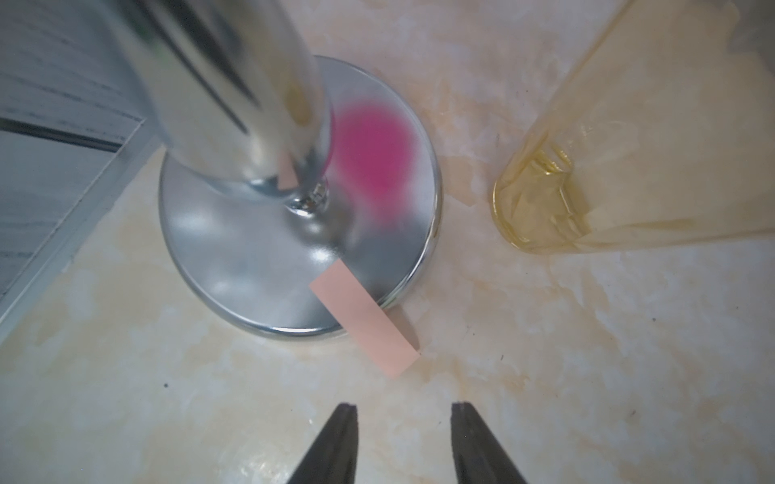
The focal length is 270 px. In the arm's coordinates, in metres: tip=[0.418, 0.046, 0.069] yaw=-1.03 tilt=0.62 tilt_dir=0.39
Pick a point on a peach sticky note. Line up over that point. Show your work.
Peach sticky note: at (364, 320)
Where the gripper would land: (384, 367)
Gap right in the image ≈ -0.010 m
Gap up in the image ≈ 0.024 m
Image right, in the arm's axes = (cos(yaw), sin(yaw)) = (cos(-1.03), sin(-1.03)) = (0.515, -0.857)
Image up, in the arm's axes = (-sin(yaw), cos(yaw)) = (0.857, 0.515)
Move = gap right · image right + gap up · image up = -0.010 · (0.515, -0.857) + 0.024 · (0.857, 0.515) = (0.015, 0.021) m
New position = tip + move = (0.418, 0.046) + (0.015, 0.021) = (0.433, 0.067) m
Distance to move = √(0.015² + 0.021²) = 0.026 m
Already lined up (within 0.02 m)? 0.026 ≥ 0.02, so no
